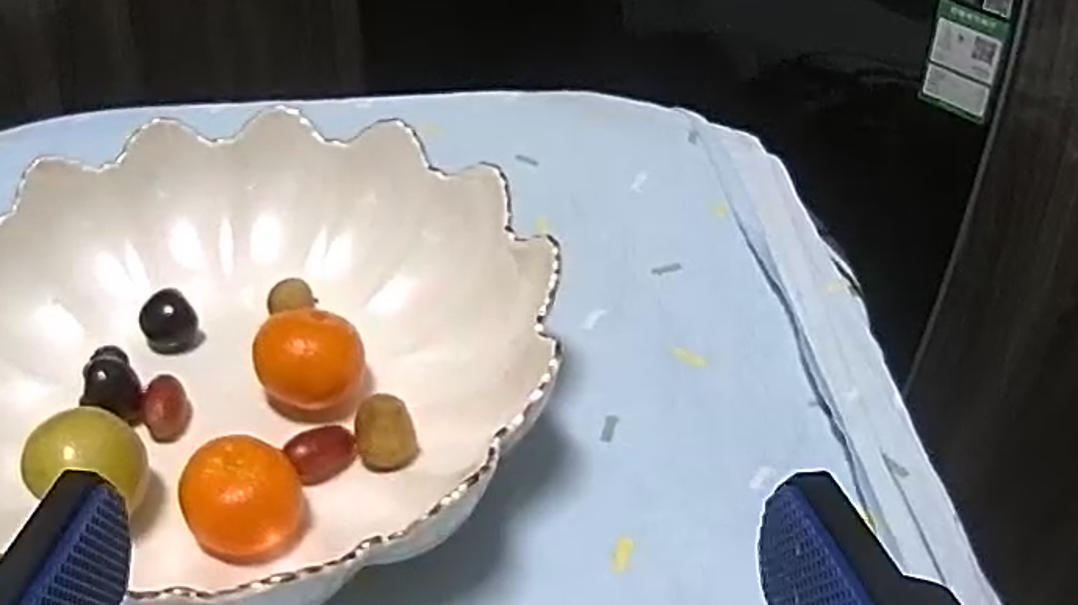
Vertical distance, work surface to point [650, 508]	0 mm
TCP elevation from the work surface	188 mm
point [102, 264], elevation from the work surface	22 mm
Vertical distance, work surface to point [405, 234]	30 mm
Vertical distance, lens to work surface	292 mm
